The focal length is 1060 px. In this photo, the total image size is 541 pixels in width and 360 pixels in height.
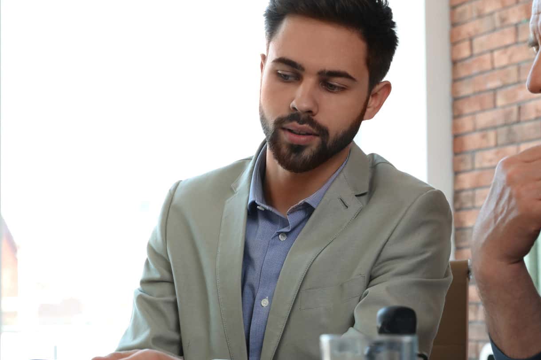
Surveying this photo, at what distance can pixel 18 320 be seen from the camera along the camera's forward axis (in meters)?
4.39

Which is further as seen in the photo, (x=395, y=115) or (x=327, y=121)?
(x=395, y=115)

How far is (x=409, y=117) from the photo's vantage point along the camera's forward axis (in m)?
5.11

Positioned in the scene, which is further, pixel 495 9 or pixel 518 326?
pixel 495 9

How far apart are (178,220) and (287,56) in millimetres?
373

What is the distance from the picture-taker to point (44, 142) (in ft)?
14.8

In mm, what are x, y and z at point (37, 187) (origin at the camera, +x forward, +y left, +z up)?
(4487, 965, -34)

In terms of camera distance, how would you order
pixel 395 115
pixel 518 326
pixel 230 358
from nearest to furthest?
pixel 518 326 → pixel 230 358 → pixel 395 115

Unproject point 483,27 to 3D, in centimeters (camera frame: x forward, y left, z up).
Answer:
(482, -97, 70)

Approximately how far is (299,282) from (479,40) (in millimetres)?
3204

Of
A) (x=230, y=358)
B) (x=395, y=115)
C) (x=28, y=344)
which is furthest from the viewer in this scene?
(x=395, y=115)

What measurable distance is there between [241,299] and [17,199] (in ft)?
8.86

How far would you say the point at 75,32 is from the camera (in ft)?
15.4

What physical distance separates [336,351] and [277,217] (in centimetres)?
113

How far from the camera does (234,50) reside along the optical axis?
4995 mm

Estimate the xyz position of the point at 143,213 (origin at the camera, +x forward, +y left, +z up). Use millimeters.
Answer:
(4719, 557, -148)

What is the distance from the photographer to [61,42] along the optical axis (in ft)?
15.2

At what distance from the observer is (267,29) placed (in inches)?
84.1

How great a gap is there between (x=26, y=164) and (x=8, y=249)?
359mm

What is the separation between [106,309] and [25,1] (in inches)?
52.7

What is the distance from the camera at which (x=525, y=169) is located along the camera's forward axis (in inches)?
61.1

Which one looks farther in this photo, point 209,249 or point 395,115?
point 395,115

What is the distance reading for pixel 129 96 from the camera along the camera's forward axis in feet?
15.6
